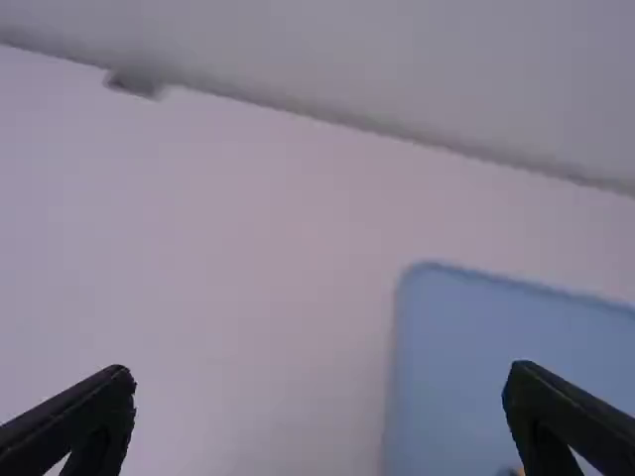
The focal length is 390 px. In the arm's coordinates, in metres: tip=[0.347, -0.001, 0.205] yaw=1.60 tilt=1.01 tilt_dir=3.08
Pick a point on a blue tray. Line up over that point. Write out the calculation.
Blue tray: pixel (456, 367)
Where the gripper would land: (278, 449)
Offset right in the image: about 0.158 m
Offset up in the image: about 0.066 m
Image right, in the arm's axes = (cos(yaw), sin(yaw)) = (cos(1.60), sin(1.60)) = (-0.029, 1.000)
Image up, in the arm's axes = (-sin(yaw), cos(yaw)) = (-1.000, -0.029)
Move = offset right * image right + offset up * image up = 0.158 * (-0.029, 1.000) + 0.066 * (-1.000, -0.029) = (-0.071, 0.156) m
Goal = tip + move = (0.347, -0.001) + (-0.071, 0.156) = (0.276, 0.155) m
Distance to move = sqrt((-0.071)^2 + 0.156^2) = 0.171 m
Lined up to begin with (within 0.02 m)? 0.171 >= 0.02, so no
